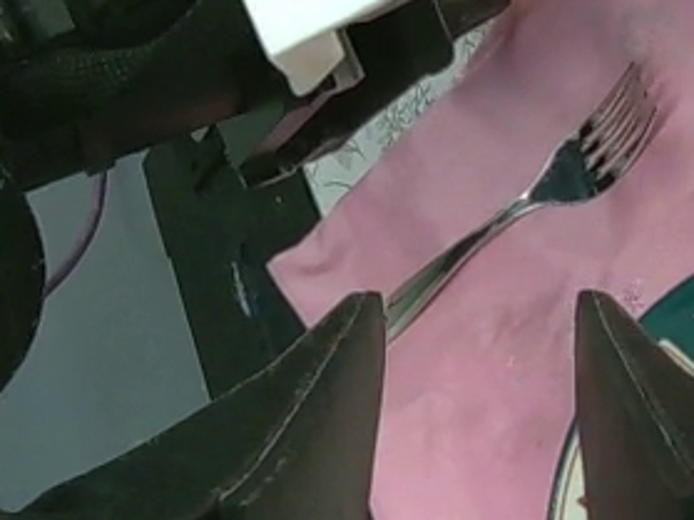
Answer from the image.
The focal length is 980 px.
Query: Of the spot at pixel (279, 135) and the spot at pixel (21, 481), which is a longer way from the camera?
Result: The spot at pixel (21, 481)
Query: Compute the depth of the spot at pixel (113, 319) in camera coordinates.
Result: 596 millimetres
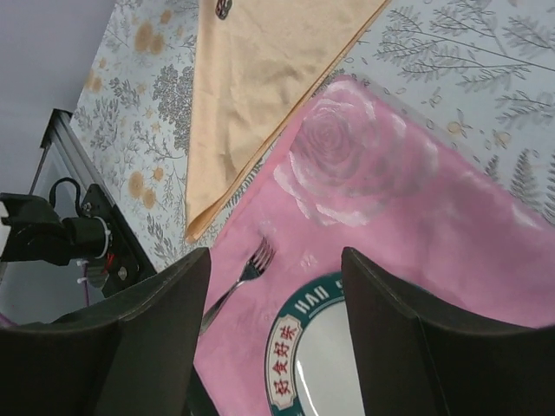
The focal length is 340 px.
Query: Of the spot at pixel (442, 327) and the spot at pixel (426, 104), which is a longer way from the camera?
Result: The spot at pixel (426, 104)
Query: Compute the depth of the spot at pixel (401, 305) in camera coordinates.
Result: 84 millimetres
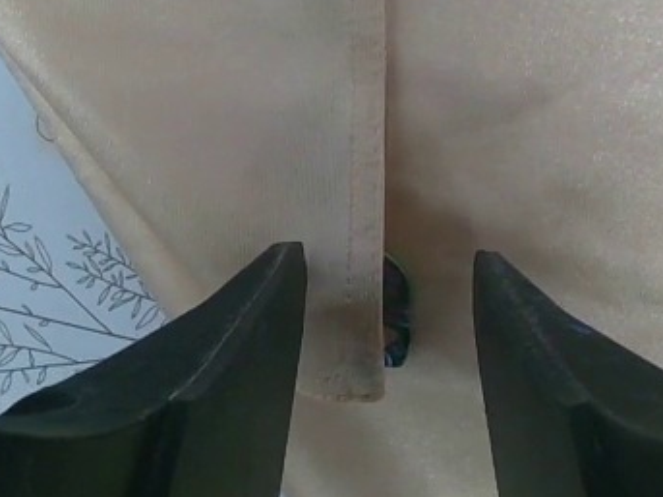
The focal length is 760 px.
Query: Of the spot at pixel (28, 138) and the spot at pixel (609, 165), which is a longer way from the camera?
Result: The spot at pixel (28, 138)
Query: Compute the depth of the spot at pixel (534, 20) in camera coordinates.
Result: 138 millimetres
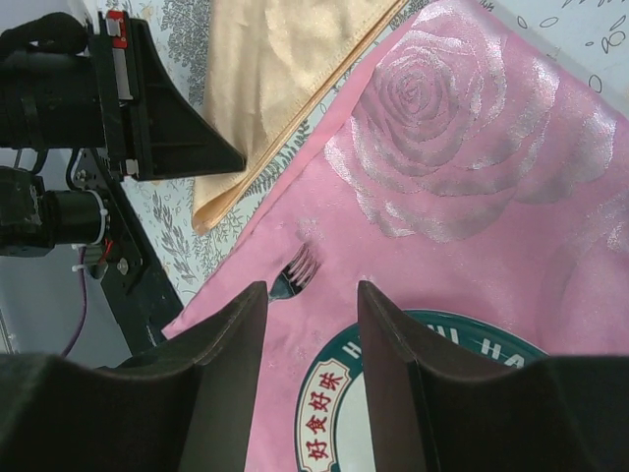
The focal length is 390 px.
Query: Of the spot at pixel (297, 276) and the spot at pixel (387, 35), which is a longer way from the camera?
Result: The spot at pixel (297, 276)
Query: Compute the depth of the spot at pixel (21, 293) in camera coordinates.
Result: 700 millimetres
